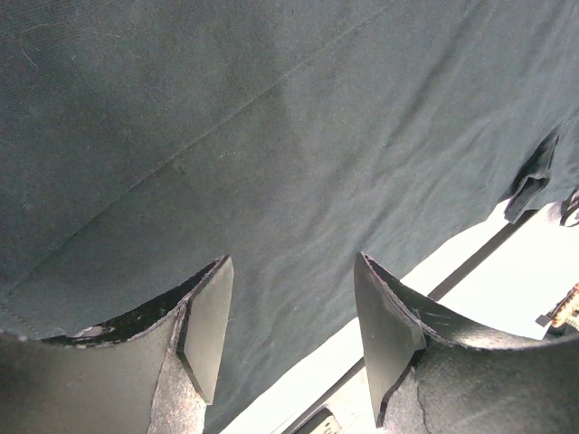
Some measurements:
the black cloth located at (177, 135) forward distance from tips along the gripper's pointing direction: 29 millimeters.
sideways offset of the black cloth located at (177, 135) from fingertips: Left 42 millimeters.
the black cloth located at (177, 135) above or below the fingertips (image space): Above.
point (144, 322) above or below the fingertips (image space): Below.
